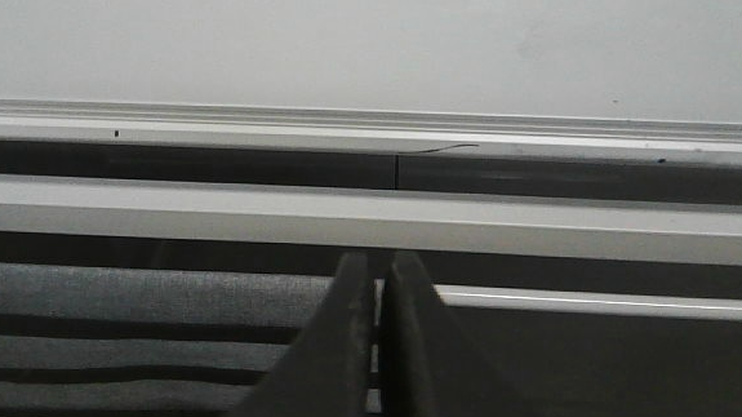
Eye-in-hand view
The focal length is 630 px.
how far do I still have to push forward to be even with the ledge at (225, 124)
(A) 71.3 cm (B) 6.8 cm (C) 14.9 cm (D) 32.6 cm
(C) 14.9 cm
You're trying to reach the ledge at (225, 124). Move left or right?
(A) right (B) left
(B) left
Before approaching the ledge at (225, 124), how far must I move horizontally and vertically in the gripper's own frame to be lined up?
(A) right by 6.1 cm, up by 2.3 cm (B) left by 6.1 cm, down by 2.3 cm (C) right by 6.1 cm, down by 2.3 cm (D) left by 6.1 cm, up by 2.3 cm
(B) left by 6.1 cm, down by 2.3 cm
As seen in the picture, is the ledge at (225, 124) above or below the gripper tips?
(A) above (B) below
(A) above
